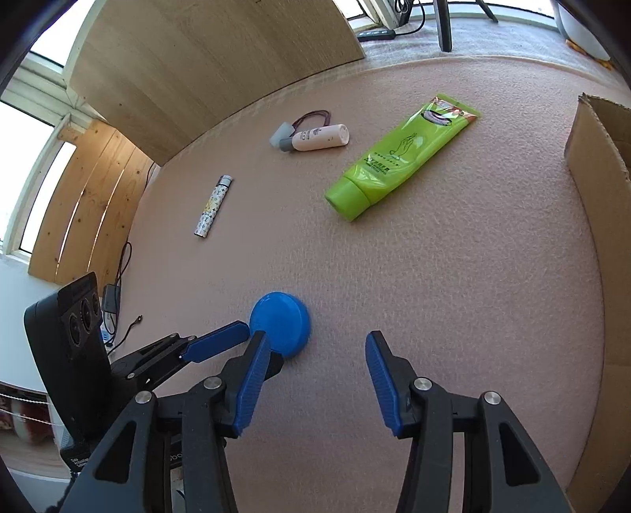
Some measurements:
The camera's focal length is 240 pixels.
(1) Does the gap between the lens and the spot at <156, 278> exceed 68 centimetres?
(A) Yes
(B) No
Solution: (B)
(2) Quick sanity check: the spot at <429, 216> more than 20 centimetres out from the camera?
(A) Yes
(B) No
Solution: (B)
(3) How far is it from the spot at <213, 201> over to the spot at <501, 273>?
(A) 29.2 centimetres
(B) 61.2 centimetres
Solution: (A)
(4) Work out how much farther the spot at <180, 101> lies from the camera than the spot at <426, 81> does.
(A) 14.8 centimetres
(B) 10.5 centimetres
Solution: (A)
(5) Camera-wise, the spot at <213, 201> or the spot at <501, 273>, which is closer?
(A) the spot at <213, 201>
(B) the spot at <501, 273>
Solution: (B)
